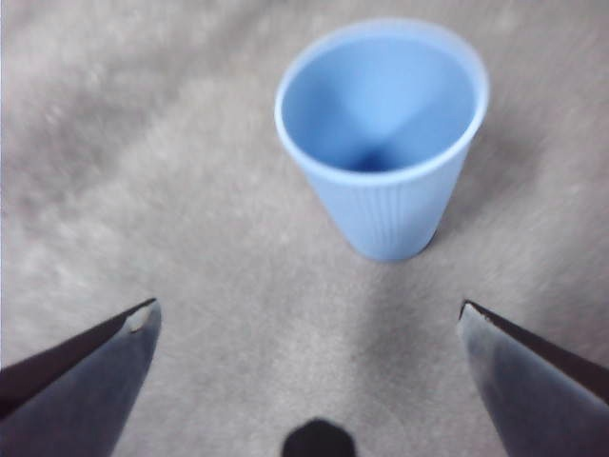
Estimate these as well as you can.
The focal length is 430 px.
Query: sideways + vertical offset from gripper axis to the cup
Result: 1.5 inches right, 1.4 inches up
